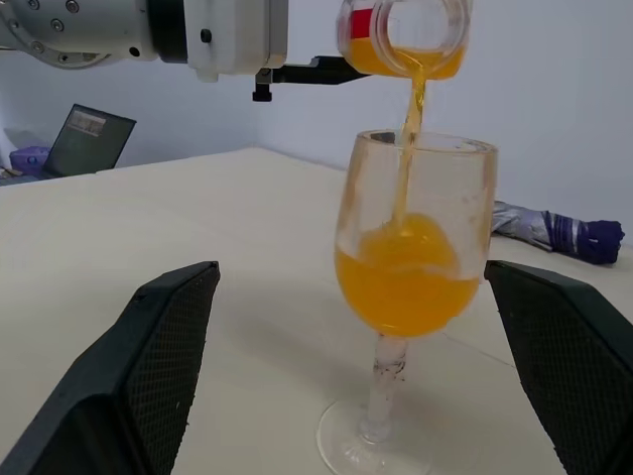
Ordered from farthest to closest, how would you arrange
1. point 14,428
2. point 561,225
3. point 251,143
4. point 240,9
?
1. point 251,143
2. point 561,225
3. point 14,428
4. point 240,9

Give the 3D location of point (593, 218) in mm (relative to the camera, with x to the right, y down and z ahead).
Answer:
(408, -28, 583)

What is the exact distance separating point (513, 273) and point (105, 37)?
23.9cm

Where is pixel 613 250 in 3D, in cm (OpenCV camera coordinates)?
(36.1, 1.6, 48.2)

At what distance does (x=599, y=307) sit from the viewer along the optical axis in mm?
71

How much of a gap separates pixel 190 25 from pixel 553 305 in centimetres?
18.9

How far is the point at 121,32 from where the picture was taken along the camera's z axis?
0.714 ft

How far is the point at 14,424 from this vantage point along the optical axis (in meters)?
0.224

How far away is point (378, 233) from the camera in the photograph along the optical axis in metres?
0.170

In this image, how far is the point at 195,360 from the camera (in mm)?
84

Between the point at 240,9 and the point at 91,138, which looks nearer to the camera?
the point at 240,9

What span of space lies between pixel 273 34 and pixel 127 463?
18.0 centimetres

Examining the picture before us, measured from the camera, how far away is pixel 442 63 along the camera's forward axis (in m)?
0.195

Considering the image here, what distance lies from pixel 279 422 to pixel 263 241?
0.263 metres

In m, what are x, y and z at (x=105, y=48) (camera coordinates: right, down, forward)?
(-0.122, -0.109, 0.224)

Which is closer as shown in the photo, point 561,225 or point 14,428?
point 14,428

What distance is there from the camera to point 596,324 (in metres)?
0.067

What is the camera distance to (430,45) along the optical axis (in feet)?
0.630

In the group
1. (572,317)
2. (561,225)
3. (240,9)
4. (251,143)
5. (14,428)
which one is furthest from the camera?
(251,143)

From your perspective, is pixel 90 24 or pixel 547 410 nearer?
pixel 547 410

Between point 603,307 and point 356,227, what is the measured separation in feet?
0.370

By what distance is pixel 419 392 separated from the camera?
0.891ft
